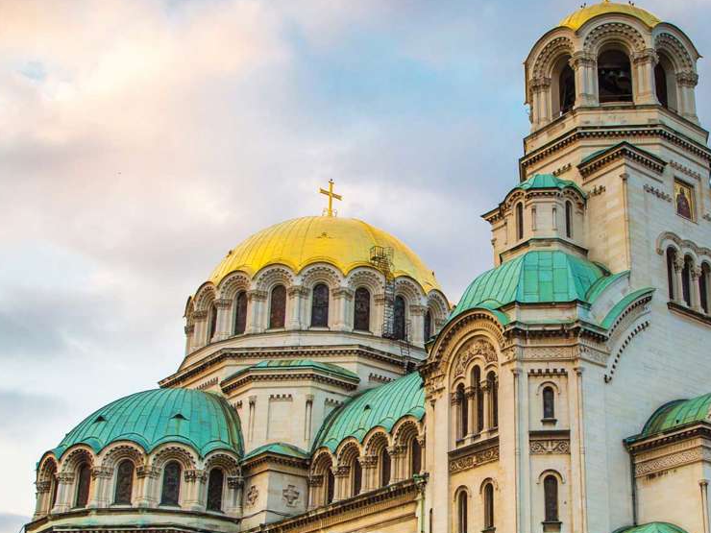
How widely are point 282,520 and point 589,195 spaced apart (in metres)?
16.6

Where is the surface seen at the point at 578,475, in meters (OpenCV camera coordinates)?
(6.41, 6.01, 34.94)

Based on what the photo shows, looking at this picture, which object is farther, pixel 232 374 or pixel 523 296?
pixel 232 374

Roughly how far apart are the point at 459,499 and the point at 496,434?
8.27ft

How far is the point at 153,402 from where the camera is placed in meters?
52.4

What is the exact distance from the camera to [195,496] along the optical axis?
49214 millimetres

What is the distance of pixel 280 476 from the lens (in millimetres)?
48043

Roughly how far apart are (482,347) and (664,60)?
48.2 feet

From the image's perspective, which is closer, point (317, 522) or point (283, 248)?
point (317, 522)

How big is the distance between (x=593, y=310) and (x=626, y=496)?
5.75 metres

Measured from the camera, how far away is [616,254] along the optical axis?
40032 millimetres

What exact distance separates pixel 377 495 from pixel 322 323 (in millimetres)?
13116

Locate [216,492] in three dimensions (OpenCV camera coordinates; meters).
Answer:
(-5.50, 9.05, 49.99)

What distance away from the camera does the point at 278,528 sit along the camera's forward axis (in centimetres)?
4668

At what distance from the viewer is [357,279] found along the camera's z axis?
178 feet

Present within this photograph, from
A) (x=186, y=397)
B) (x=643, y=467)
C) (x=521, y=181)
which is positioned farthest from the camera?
(x=186, y=397)

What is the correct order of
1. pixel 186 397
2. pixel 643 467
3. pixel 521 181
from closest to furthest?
pixel 643 467 < pixel 521 181 < pixel 186 397

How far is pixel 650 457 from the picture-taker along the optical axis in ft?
118

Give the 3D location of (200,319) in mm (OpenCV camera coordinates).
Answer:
(-6942, 2439, 57220)

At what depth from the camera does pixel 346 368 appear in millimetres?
51894

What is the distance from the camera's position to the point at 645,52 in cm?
4432

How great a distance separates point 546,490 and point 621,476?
2.48m

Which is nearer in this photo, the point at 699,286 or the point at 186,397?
the point at 699,286
